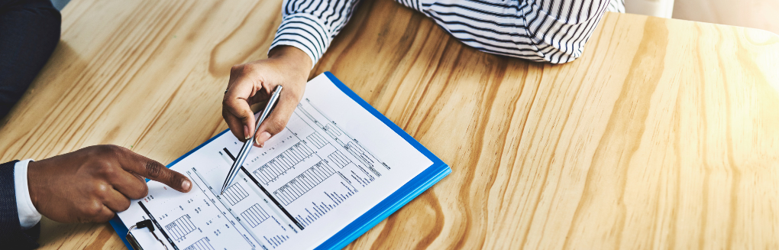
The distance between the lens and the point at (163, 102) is 64 cm.
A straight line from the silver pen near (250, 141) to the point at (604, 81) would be 40 cm long.
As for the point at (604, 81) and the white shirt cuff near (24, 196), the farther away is the point at (604, 81).
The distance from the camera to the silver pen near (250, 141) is 56 cm.
